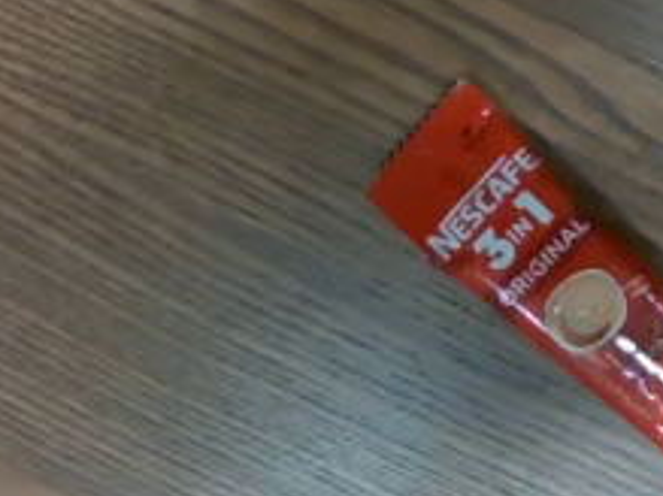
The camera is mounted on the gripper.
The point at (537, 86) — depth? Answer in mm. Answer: Looks like 205 mm.
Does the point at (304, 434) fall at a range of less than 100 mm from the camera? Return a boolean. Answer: False
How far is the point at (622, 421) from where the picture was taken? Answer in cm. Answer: Approximately 22.0 cm.
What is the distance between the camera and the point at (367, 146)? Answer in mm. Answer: The point at (367, 146) sits about 220 mm away.
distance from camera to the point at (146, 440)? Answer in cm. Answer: The point at (146, 440) sits about 26.0 cm away.
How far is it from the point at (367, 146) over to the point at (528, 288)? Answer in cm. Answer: approx 4.7 cm
